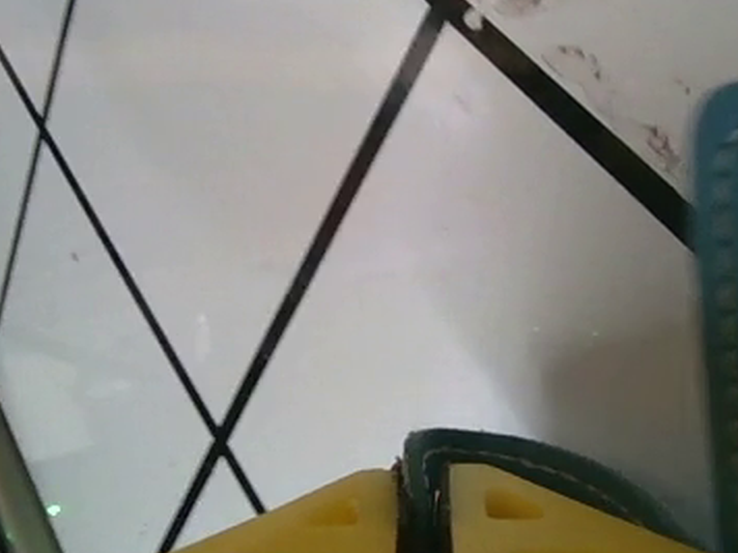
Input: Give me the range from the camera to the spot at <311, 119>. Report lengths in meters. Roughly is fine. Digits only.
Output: 0.13
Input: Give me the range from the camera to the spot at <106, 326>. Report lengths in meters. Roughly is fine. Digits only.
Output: 0.20
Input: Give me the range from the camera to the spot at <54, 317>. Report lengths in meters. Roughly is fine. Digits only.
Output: 0.22
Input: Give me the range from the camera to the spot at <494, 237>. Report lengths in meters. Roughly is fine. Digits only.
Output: 0.11
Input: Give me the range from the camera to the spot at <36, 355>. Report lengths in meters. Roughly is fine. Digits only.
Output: 0.24
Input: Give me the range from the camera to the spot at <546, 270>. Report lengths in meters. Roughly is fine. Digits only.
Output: 0.10
